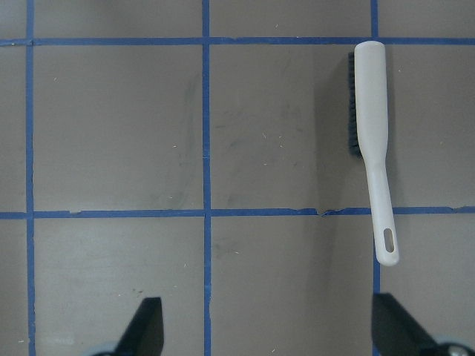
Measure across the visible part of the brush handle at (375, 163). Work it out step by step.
True span ≈ 26.8 cm
Edge pixels: (367, 42), (383, 264)
Span in the image = sqrt((383 - 367)^2 + (264 - 42)^2) = 223 px
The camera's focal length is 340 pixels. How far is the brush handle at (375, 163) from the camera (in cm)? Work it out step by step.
Distance from the camera = focal length * true span / span in the image = 340 * 26.8 / 223 = 40.9 cm
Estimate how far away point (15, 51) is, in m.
0.469
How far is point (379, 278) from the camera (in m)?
0.485
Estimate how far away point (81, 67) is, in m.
0.471
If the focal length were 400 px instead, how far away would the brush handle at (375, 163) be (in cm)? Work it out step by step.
Distance from the camera = focal length * true span / span in the image = 400 * 26.8 / 223 = 48.1 cm
